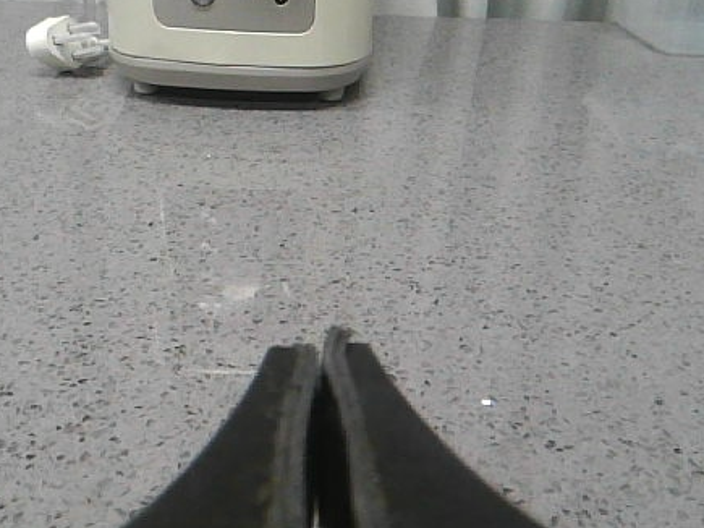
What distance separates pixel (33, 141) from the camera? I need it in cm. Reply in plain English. Close to 38.0 cm.
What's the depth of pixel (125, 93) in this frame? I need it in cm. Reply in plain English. That's 44.9 cm.
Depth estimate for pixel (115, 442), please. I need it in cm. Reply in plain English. 20.9 cm.
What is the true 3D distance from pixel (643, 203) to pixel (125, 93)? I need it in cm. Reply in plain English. Roughly 28.4 cm.
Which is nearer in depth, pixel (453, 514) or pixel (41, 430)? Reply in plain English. Pixel (453, 514) is nearer the lens.
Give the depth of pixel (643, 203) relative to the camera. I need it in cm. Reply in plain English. Around 35.6 cm.
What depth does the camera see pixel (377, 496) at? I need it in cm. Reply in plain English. I'd say 7.7 cm.
